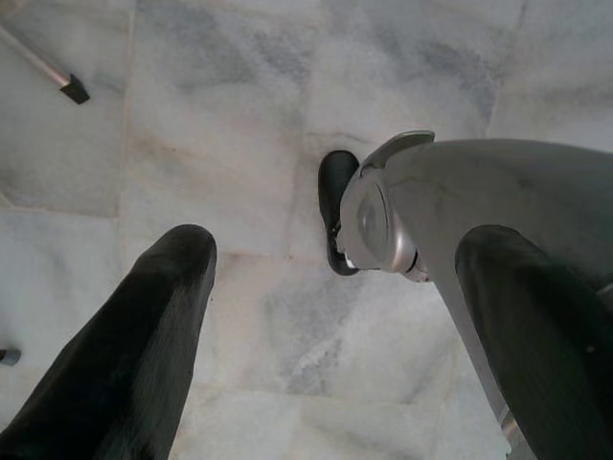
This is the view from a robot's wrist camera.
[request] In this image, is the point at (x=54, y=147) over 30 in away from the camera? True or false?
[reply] false
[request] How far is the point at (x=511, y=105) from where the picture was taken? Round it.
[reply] Depth: 22 in.
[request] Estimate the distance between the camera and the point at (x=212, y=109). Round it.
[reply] 22 in.
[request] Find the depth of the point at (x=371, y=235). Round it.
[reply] Maybe 11 in.
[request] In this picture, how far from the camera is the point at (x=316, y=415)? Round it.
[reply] Roughly 26 in from the viewpoint.
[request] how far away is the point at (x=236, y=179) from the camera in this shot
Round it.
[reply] 22 in or so.
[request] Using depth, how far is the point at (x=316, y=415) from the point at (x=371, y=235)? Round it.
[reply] They're about 19 in apart.
